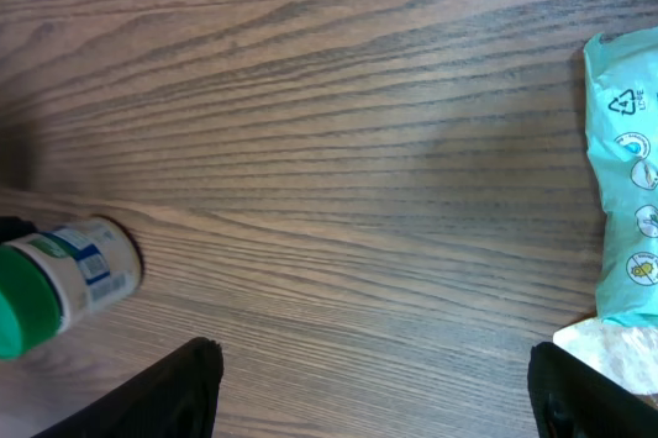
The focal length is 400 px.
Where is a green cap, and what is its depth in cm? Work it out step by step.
Position in the image: (25, 309)
Edge pixels: (25, 258), (25, 351)
Apparent size = 351 - 258 = 93 px
Actual size: about 5.2 cm
Depth = focal length * actual size / apparent size = 400 * 5.2 / 93 = 22.4 cm
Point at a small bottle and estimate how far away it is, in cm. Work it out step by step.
Position in the image: (67, 270)
Edge pixels: (40, 232), (71, 324)
Apparent size = sqrt((71 - 40)^2 + (324 - 232)^2) = 97 px
Actual size: about 6.1 cm
Depth = focal length * actual size / apparent size = 400 * 6.1 / 97 = 25.2 cm
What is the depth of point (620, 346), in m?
0.193
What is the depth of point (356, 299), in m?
0.248
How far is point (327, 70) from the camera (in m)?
0.208
